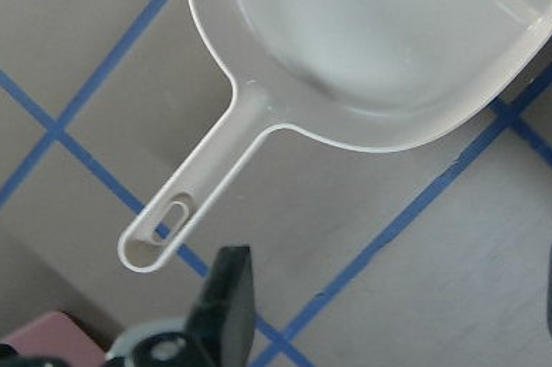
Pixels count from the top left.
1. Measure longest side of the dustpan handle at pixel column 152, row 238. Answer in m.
0.145 m
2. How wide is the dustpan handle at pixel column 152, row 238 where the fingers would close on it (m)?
0.028 m
